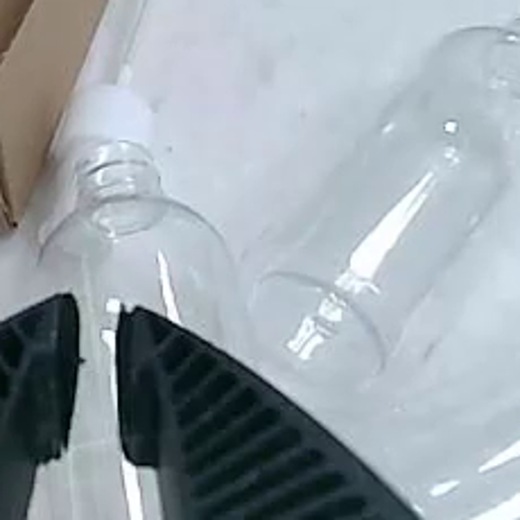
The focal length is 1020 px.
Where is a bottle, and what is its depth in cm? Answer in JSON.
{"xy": [347, 272], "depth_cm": 26.8}
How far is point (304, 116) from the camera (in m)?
0.313
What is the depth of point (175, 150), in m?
0.303
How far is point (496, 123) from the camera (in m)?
0.309
